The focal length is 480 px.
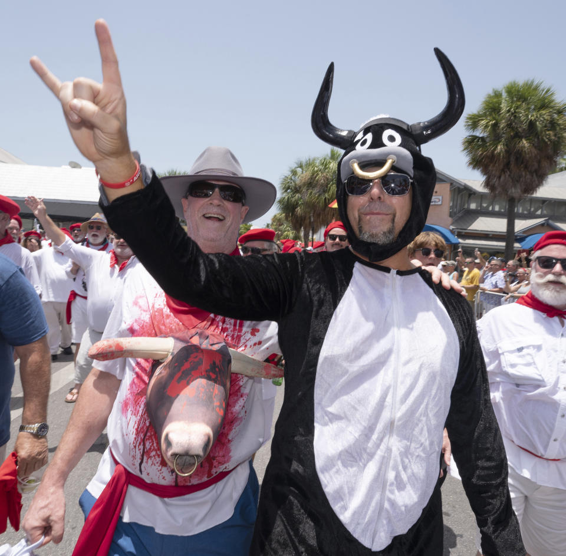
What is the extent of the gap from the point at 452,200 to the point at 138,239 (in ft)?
107

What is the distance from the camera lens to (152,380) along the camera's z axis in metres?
1.43

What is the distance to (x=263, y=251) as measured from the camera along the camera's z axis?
6930mm

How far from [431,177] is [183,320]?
1.04 meters

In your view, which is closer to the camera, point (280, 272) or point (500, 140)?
point (280, 272)

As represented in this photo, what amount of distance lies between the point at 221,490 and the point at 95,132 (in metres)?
1.36

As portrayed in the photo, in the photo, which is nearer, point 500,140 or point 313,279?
point 313,279

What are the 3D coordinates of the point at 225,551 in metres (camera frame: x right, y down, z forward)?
(-0.21, 1.01, 1.76)

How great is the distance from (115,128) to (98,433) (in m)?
1.28

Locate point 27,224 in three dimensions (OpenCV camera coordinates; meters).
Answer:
(-14.08, -2.95, 26.23)

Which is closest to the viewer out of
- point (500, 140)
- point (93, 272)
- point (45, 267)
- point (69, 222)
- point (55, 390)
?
point (93, 272)

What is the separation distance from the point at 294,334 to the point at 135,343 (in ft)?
1.63

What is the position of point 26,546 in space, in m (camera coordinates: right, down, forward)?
(-0.82, 0.86, 1.53)

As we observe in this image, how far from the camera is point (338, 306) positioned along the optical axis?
5.05 feet

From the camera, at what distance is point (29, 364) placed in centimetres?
241

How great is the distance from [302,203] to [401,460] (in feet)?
93.4

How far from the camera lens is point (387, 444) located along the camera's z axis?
57.4 inches

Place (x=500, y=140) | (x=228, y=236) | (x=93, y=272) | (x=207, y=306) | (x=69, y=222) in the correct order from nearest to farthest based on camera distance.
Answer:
1. (x=207, y=306)
2. (x=228, y=236)
3. (x=93, y=272)
4. (x=500, y=140)
5. (x=69, y=222)

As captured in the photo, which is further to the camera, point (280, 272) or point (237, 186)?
point (237, 186)

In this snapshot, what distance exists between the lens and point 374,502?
143cm

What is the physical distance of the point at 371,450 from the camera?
4.76ft

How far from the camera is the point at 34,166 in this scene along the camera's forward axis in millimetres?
30422

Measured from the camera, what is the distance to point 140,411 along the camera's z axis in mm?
1682
